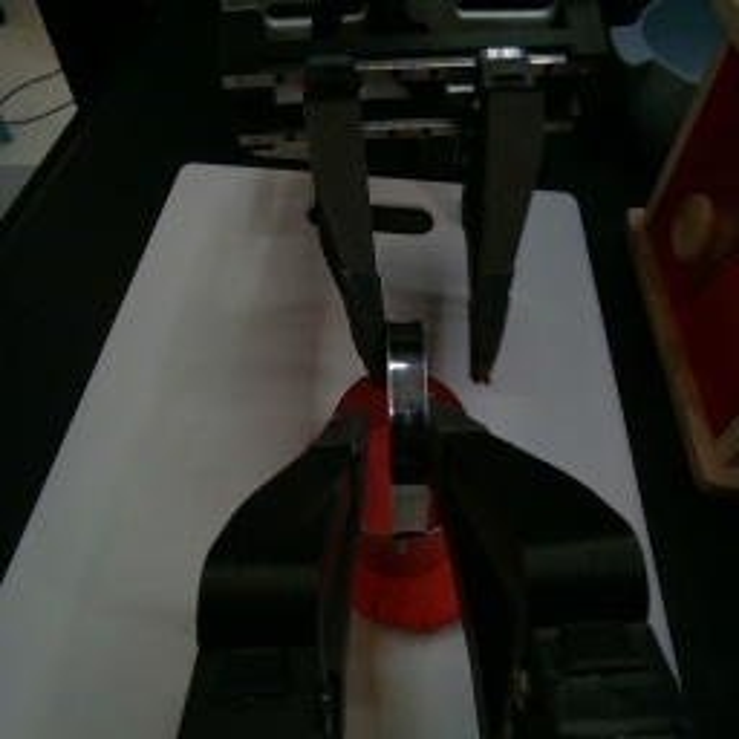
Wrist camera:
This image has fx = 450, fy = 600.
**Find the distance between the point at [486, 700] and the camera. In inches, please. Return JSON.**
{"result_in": 4}

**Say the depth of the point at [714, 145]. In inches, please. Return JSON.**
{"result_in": 9}

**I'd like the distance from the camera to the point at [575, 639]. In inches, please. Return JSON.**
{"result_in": 3}

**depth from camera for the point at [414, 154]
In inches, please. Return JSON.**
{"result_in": 14}

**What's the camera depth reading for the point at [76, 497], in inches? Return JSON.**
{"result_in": 8}

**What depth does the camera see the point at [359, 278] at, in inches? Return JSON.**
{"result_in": 7}

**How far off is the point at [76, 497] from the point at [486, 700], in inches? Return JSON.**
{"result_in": 8}

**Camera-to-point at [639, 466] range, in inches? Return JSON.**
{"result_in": 9}

